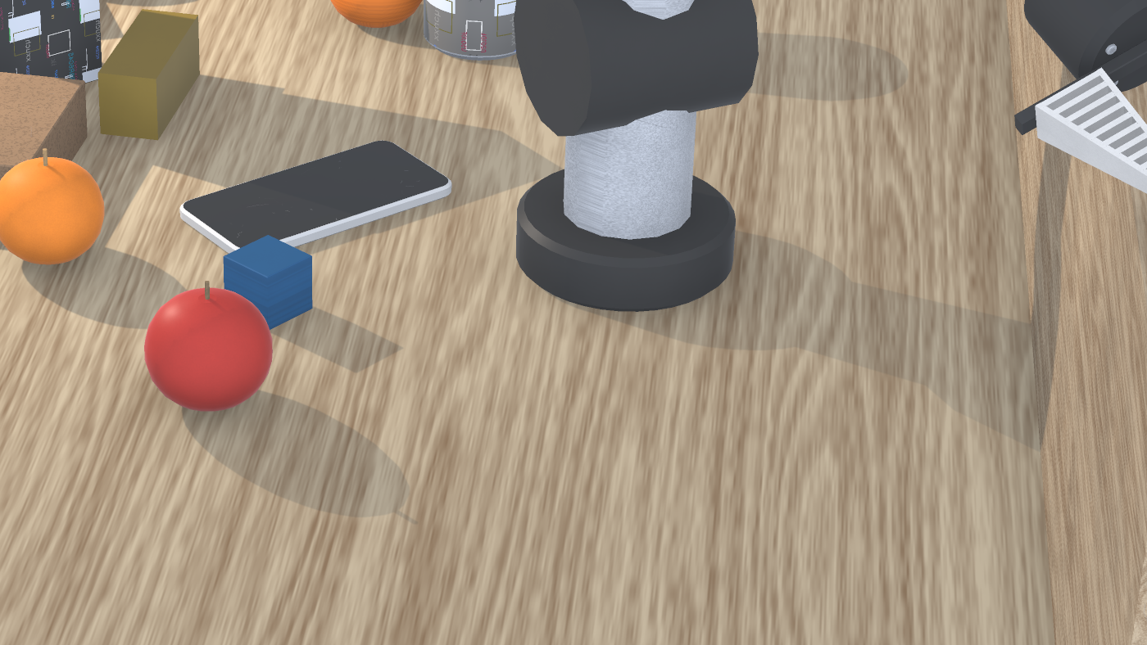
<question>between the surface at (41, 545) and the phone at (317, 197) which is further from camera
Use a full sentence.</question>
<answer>Depth comparison of the surface at (41, 545) and the phone at (317, 197): the farther is the phone at (317, 197).</answer>
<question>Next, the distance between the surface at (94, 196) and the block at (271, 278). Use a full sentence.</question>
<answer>The actual distance between the surface at (94, 196) and the block at (271, 278) is close to 0.13 m.</answer>
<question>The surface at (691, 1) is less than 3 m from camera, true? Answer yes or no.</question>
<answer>yes</answer>
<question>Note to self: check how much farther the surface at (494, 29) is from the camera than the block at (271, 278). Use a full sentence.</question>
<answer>Seen from the camera, the surface at (494, 29) lies further off than the block at (271, 278) by about 0.31 m.</answer>
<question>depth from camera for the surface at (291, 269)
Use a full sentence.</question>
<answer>The photo places the surface at (291, 269) at a depth of 1.84 m.</answer>
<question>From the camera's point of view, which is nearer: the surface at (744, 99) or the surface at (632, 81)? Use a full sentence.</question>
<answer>In the depth comparison of the surface at (744, 99) and the surface at (632, 81), the closer one is the surface at (632, 81).</answer>
